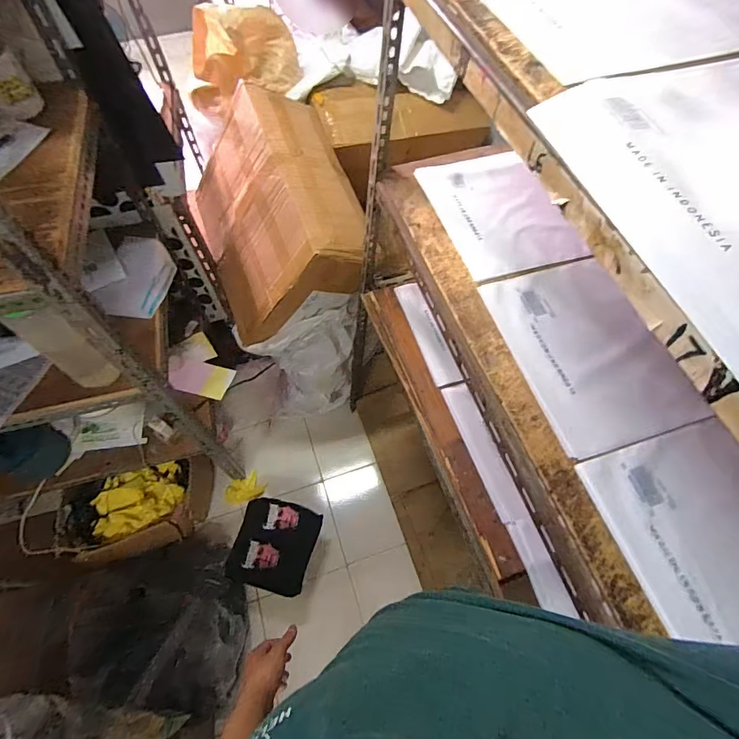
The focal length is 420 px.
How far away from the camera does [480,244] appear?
741 millimetres

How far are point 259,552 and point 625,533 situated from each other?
103.2cm

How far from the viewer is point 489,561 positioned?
2.504ft

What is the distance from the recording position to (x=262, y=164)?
110.0 cm

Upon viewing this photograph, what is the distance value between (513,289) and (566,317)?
93mm

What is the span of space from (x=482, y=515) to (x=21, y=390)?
3.169ft

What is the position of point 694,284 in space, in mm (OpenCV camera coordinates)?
(223, -58, 291)

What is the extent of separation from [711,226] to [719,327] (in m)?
0.079

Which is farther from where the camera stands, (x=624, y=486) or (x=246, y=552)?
(x=246, y=552)

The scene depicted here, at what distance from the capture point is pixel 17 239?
53.9cm

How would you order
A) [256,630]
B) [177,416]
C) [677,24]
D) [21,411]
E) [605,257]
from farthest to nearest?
[256,630], [177,416], [21,411], [677,24], [605,257]

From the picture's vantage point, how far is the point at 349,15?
149.0cm

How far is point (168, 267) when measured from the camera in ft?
3.510

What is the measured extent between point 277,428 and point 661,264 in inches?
57.68

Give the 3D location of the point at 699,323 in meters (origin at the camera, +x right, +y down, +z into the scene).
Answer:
(0.219, -0.030, 0.281)

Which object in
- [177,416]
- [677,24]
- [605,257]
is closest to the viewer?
[605,257]

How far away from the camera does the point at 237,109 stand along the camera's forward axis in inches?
46.24

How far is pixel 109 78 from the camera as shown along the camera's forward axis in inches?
33.51

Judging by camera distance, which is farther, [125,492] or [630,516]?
[125,492]

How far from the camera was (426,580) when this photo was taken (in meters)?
1.341

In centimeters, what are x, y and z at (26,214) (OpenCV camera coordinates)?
(-45.3, -20.5, 55.9)

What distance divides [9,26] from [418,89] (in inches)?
38.33

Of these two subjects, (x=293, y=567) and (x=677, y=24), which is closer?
(x=677, y=24)
